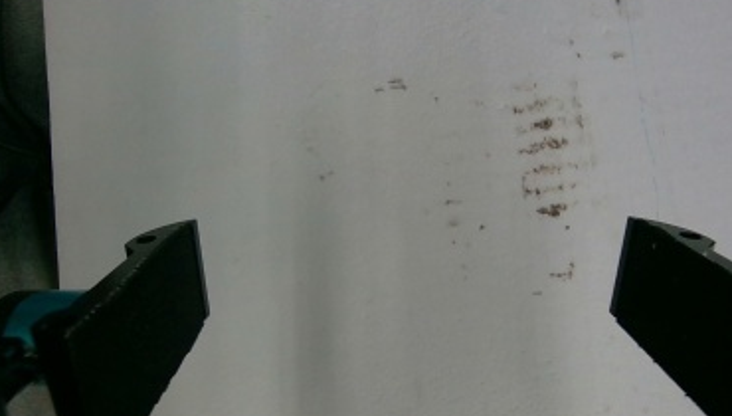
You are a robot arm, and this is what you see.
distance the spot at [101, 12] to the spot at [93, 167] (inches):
3
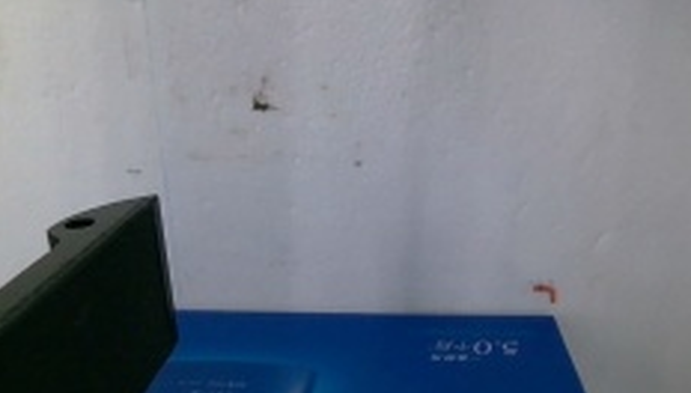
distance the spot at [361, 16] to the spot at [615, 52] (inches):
4
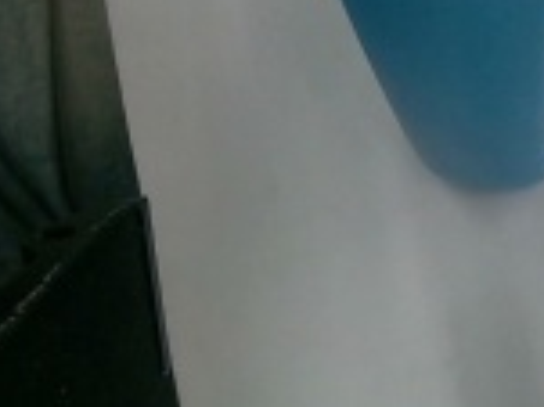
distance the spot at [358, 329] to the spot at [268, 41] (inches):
4
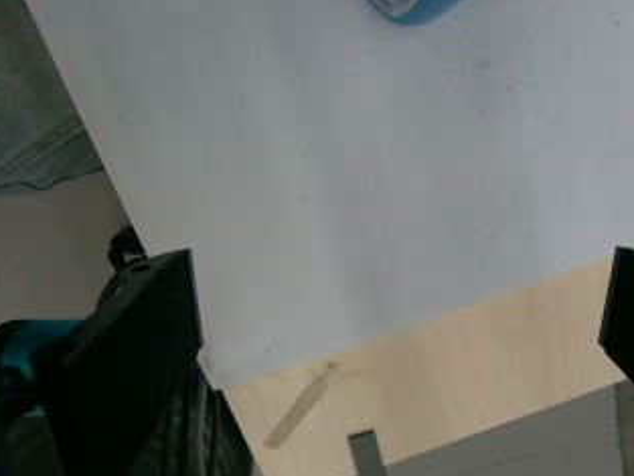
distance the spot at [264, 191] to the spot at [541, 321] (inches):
9
